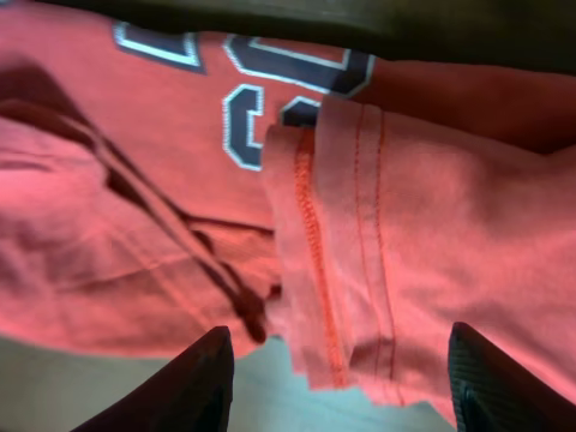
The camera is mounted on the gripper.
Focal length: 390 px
The distance separating the stitched hem at (331, 241) from the fingertips is 3.9 cm.
